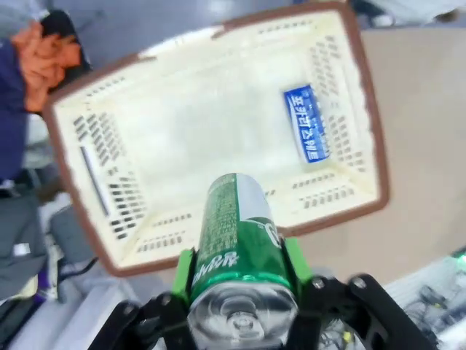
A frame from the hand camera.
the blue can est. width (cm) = 5.4
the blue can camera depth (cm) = 41.7
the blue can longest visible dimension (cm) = 12.9
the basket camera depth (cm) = 34.9
